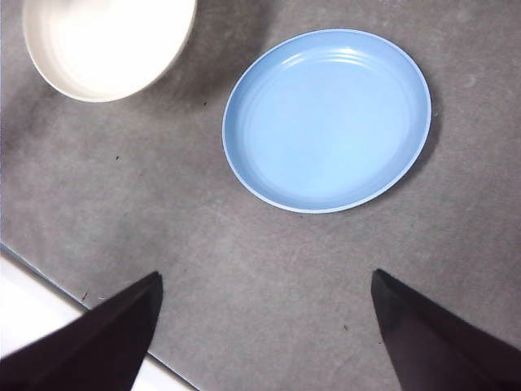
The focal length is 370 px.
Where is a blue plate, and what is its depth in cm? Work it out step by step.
Position in the image: (326, 122)
Opposite edges: (223, 121), (429, 121)
Span in pixels = 429 - 223 = 206 px
Physical span ~ 19.4 cm
Depth = focal length * physical span / span in pixels = 370 * 19.4 / 206 = 34.8 cm
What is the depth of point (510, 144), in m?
0.324
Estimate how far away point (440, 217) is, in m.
0.319
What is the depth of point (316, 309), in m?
0.320
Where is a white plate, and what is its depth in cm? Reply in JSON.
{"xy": [98, 50], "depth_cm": 42.2}
